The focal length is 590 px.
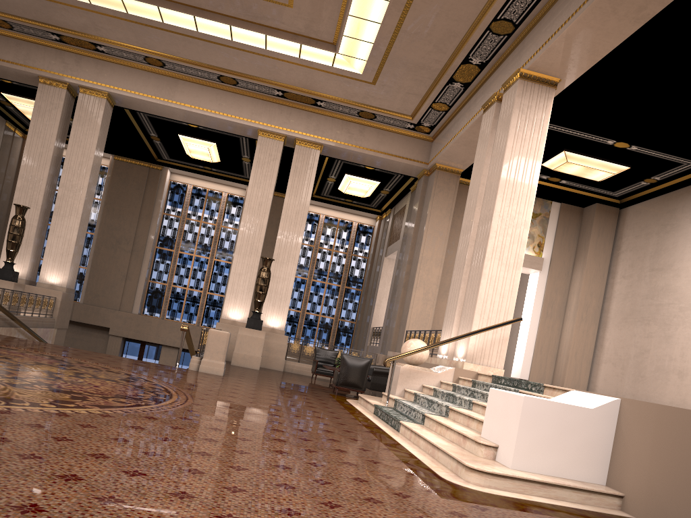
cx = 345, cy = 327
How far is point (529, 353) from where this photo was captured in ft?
56.8

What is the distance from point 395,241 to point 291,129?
229 inches

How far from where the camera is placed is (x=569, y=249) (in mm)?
17455

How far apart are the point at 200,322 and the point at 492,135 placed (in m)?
14.8

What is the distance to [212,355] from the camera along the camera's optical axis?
427 inches

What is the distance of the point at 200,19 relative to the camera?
42.3 ft

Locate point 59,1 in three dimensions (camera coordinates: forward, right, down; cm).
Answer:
(1328, -638, -729)

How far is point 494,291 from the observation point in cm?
1039

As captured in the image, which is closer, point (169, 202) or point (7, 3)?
point (7, 3)

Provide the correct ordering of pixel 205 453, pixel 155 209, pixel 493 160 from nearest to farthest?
1. pixel 205 453
2. pixel 493 160
3. pixel 155 209

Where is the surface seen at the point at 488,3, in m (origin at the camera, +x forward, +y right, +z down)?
(10.32, 2.49, -5.63)

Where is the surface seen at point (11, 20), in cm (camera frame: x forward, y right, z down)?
(1454, -816, -750)

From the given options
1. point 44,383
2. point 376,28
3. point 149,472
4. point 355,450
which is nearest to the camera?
point 149,472

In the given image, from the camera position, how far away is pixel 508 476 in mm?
5016

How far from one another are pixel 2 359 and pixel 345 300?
17.4 m

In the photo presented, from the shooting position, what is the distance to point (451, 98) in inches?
555

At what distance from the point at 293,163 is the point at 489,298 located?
8.22m

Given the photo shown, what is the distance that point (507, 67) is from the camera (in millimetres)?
11498

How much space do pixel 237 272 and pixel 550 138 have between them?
851 centimetres

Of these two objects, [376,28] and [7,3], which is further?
[7,3]

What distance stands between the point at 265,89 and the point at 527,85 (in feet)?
25.2

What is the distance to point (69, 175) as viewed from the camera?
15.6 metres

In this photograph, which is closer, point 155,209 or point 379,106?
point 379,106
